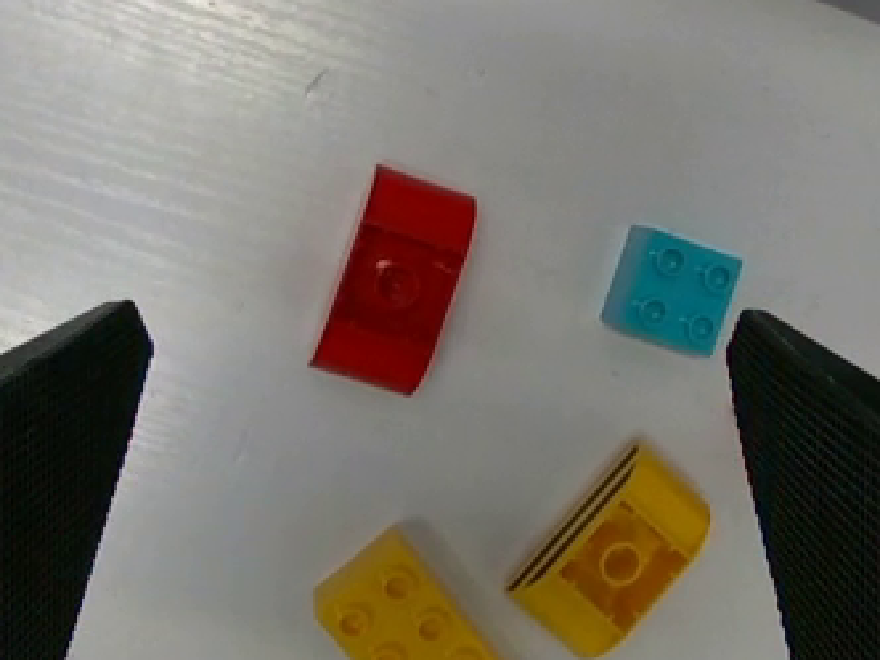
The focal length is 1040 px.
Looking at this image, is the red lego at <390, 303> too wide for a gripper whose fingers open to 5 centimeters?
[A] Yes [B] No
B
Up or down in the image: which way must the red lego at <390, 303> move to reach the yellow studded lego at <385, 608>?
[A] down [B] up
A
